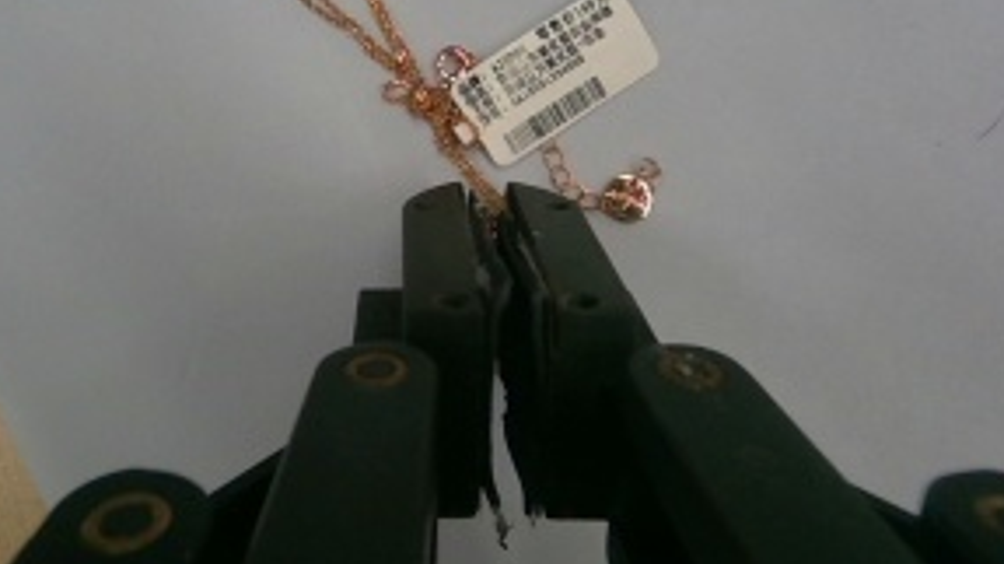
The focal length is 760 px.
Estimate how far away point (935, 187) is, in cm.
11.5
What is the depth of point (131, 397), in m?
0.115
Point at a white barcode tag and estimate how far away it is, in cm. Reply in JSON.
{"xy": [575, 61], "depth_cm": 11.6}
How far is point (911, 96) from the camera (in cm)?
11.6
